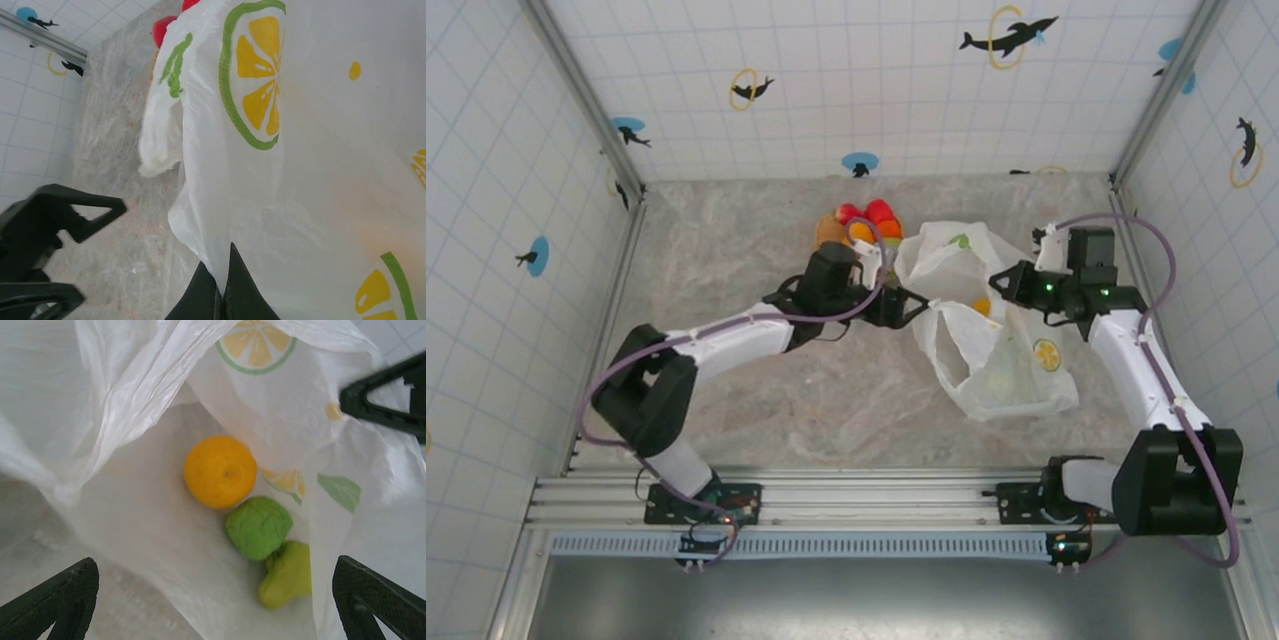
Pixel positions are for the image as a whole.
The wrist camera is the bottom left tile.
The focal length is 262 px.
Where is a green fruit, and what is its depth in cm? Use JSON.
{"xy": [258, 526], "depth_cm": 27.7}
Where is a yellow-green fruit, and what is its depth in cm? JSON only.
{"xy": [285, 573], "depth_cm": 27.9}
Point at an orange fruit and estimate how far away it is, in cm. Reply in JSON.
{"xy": [219, 470], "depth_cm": 26.4}
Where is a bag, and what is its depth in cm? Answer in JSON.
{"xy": [133, 513], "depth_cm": 25.4}
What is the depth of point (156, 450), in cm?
30.2
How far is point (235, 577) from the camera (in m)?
0.289
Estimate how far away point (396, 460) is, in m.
0.169
